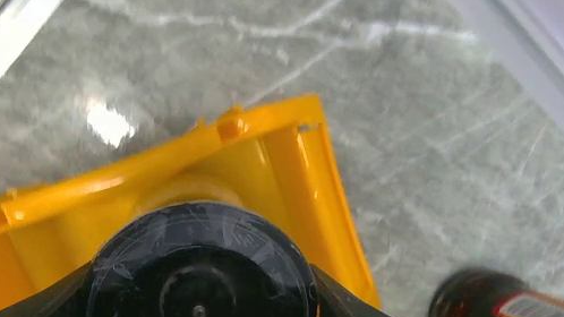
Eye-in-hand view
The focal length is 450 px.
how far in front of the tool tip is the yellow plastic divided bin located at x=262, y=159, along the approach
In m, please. 0.098 m.
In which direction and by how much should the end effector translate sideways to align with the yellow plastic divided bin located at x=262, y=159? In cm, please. 2.4 cm right.
